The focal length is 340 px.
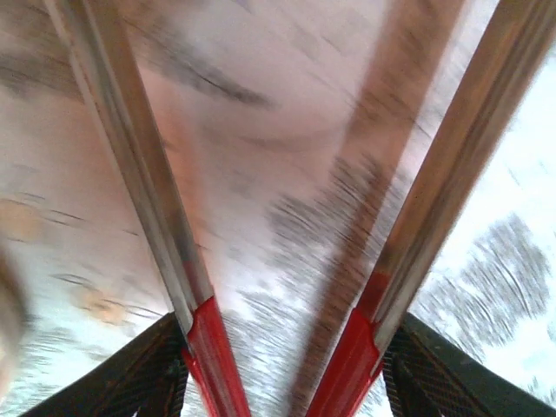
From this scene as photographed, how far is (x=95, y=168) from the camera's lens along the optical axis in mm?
87

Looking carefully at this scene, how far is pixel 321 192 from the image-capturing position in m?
0.090

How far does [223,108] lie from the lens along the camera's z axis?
0.081 meters

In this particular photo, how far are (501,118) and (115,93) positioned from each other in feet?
0.290

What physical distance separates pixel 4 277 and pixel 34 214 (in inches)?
1.01

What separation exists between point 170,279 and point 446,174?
0.249ft

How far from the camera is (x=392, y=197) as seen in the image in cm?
9.0

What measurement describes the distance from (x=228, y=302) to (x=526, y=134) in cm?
9.3

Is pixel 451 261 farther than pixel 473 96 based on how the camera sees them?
Yes

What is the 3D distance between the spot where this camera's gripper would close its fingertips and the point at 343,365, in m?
0.020

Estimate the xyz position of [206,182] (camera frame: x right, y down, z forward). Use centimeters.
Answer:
(-1.9, -0.8, 8.9)

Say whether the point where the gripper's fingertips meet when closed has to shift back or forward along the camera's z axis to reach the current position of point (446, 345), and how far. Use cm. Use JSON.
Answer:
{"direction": "back", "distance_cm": 2.8}

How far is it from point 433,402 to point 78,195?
0.319 ft

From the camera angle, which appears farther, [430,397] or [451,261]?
[451,261]

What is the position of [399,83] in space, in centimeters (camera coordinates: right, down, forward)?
(2.8, -3.0, 7.9)

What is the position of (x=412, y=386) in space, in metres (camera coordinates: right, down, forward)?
(0.030, 0.040, 0.077)

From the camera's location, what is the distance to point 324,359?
11.3cm

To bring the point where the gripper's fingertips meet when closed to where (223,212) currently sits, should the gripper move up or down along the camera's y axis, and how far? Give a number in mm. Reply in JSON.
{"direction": "up", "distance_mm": 32}

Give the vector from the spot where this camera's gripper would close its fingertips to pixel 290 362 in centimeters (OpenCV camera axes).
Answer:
(0.2, 1.9, 1.8)

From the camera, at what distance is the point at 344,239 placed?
9.5 centimetres

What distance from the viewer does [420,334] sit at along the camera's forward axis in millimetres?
73

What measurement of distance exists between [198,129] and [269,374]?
8.5 cm

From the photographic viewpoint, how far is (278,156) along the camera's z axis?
8.6cm

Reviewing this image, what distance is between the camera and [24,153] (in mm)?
85
